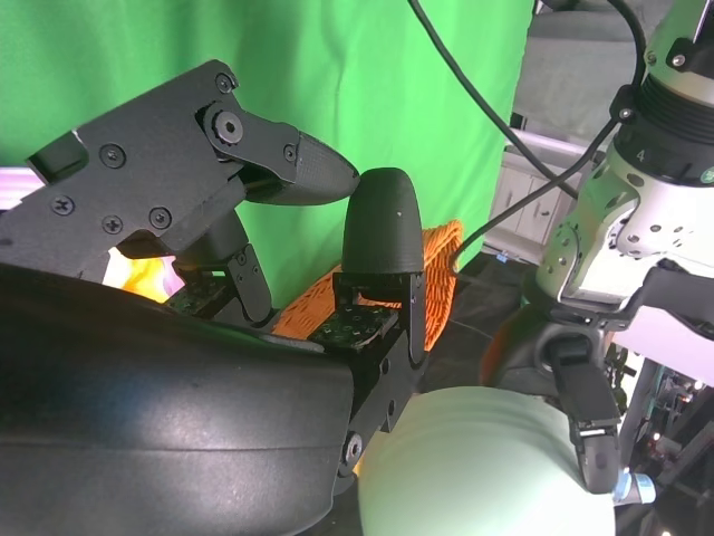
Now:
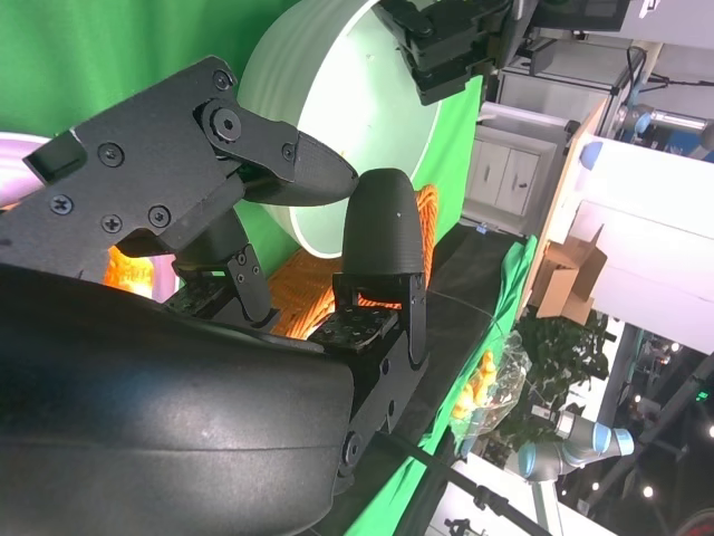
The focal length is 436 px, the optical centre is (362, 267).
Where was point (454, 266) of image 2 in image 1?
[473, 294]
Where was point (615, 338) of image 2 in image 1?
[634, 373]
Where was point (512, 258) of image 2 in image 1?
hidden
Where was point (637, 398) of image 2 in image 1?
[656, 436]
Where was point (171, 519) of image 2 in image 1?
on the gripper
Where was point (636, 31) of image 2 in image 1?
hidden
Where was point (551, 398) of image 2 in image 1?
hidden
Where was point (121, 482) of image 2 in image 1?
on the gripper
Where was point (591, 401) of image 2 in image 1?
hidden
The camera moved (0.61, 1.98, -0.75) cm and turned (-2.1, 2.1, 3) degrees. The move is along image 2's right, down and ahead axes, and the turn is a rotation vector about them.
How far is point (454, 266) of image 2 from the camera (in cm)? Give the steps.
Match in image 1: (473, 294)
Lens distortion: small
With the camera's turn undone = (473, 294) rotated by (2.1, -2.1, -3) degrees = (457, 272)
Shift in y = 272 - 266 = 6 px, too small to triangulate
Depth by eye ≈ 128.6 cm
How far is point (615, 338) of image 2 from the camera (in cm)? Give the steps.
Match in image 1: (634, 373)
Lens distortion: small
With the camera's turn undone = (634, 373) rotated by (2.1, -2.1, -3) degrees = (615, 341)
Shift in y = 341 - 338 = 3 px, too small to triangulate
Depth by eye ≈ 435.3 cm
